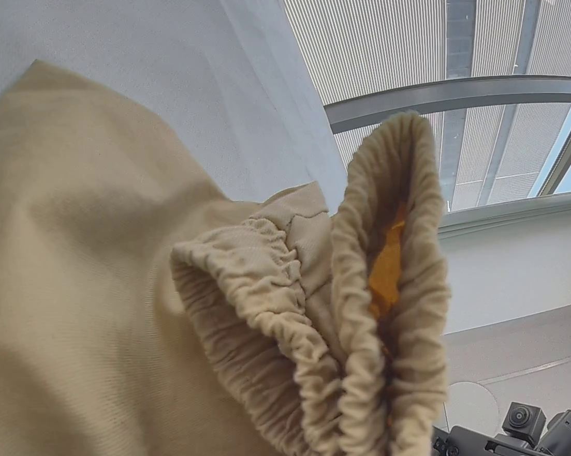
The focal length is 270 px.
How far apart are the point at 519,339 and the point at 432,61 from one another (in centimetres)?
244.0

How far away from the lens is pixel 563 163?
1.34 m

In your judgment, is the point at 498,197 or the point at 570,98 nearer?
the point at 570,98

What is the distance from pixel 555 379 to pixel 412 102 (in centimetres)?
273.4

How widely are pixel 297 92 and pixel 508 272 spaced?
6.195ft

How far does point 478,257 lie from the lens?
1663 millimetres

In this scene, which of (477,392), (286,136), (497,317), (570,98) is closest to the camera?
(286,136)

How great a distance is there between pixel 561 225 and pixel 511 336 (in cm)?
115.0

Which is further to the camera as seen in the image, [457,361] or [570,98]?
[457,361]

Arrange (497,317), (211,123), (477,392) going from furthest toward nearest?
(477,392) > (497,317) > (211,123)

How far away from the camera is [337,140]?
1384 mm

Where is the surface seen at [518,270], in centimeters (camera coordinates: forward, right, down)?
(148.4, 169.7, 23.3)

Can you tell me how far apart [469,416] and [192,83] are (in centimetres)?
277.0

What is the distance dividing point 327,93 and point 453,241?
1.40 metres

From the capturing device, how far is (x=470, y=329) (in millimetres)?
1469

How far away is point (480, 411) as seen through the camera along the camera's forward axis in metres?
1.56

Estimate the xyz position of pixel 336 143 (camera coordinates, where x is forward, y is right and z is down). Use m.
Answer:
(1.365, 0.243, -0.436)

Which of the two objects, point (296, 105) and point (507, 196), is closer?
point (296, 105)

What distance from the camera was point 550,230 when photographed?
1.49 metres

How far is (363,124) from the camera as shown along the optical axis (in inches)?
50.90

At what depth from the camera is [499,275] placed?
153.3 centimetres

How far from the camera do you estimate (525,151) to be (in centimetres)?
135.3

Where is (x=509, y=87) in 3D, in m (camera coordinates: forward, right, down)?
(1.014, 1.040, -0.797)
